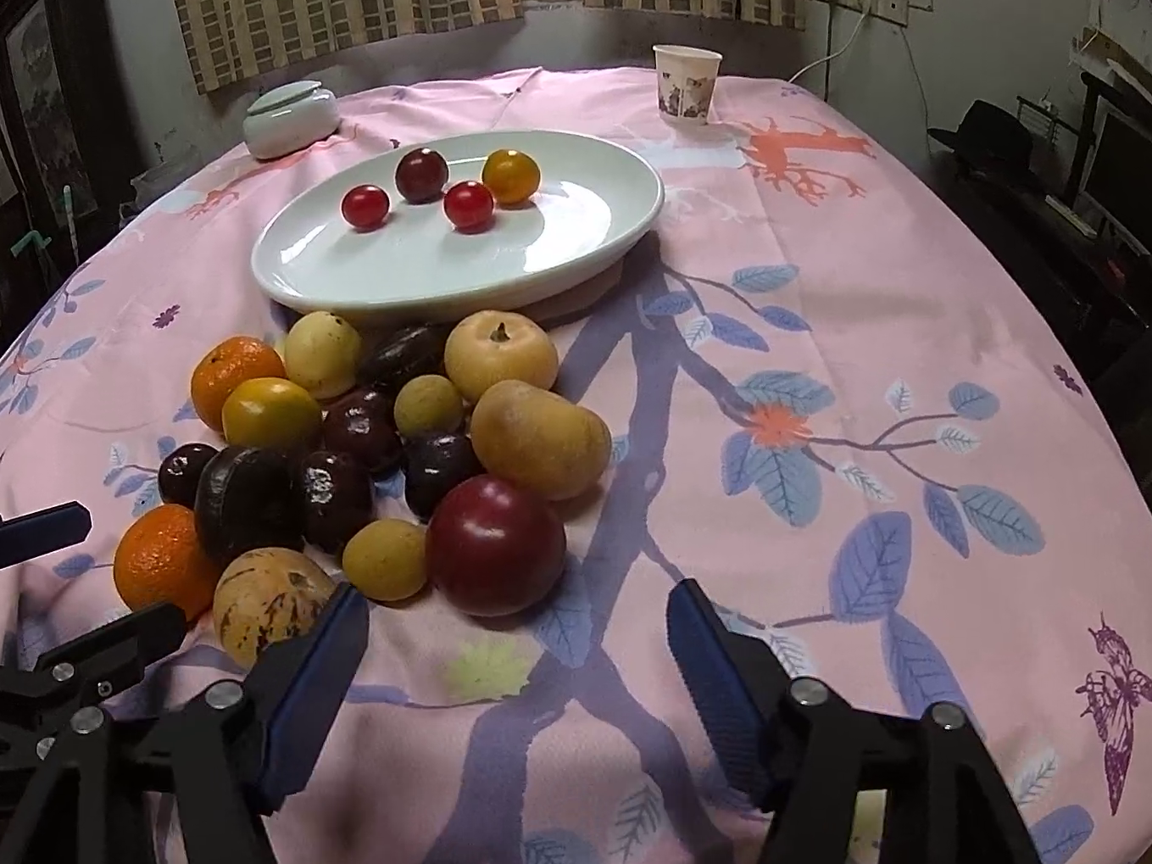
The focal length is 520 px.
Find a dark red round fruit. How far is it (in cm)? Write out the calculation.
Position in the image: (494, 537)
Edges: (430, 523), (558, 578)
Apparent span = sqrt((558 - 430)^2 + (578 - 523)^2) = 139 px
True span: about 3.9 cm
Depth = focal length * true span / apparent span = 520 * 3.9 / 139 = 14.6 cm
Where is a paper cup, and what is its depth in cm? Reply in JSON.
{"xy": [687, 70], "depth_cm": 39.6}
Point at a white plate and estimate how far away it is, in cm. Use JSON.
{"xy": [598, 201], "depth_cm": 31.2}
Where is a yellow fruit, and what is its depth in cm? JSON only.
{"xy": [278, 415], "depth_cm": 18.1}
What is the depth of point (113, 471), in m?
0.22
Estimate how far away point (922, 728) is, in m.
0.06
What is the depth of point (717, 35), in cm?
83.4
